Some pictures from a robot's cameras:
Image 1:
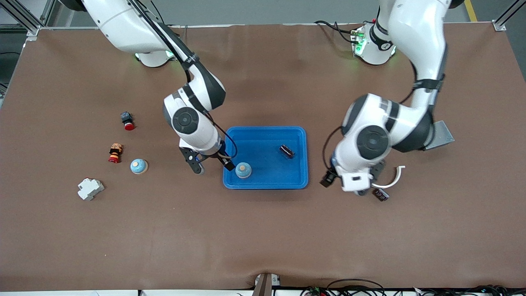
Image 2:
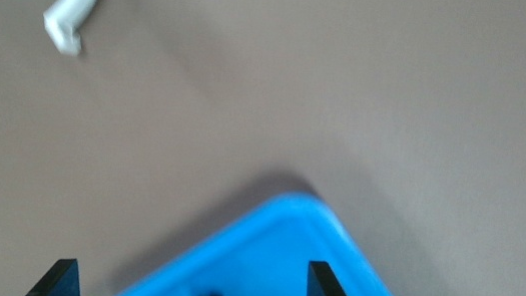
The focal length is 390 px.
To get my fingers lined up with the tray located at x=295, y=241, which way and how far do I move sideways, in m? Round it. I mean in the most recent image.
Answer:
Around 0.08 m to the right.
